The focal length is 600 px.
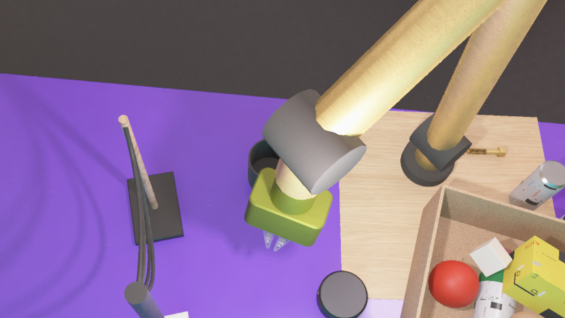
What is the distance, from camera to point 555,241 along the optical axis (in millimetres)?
1062

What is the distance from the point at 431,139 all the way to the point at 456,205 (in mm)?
128

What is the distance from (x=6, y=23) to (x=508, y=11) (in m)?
1.83

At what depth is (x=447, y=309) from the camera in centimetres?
103.8

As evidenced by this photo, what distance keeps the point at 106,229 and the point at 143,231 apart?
0.33 metres

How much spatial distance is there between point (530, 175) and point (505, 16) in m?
0.48

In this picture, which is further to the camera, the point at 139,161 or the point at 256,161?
the point at 256,161

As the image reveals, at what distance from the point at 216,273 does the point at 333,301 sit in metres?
0.21

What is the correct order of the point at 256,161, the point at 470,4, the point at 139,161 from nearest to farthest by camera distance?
1. the point at 470,4
2. the point at 139,161
3. the point at 256,161

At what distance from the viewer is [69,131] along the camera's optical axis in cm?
114.1

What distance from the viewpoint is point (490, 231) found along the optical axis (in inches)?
43.50

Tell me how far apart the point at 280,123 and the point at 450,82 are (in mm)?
373

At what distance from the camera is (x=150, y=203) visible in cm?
104.4

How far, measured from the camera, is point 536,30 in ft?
7.06

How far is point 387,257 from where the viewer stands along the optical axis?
3.523 ft

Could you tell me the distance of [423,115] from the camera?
3.956 ft

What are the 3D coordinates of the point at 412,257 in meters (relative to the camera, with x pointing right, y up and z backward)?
(0.235, -0.176, -1.076)

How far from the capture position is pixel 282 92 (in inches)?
77.64

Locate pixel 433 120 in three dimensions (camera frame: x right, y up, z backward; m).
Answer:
(0.249, 0.063, -0.989)

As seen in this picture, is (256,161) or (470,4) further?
(256,161)

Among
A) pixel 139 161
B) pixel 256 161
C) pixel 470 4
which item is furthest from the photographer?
pixel 256 161

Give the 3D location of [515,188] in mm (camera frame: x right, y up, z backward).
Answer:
(433, -56, -1113)
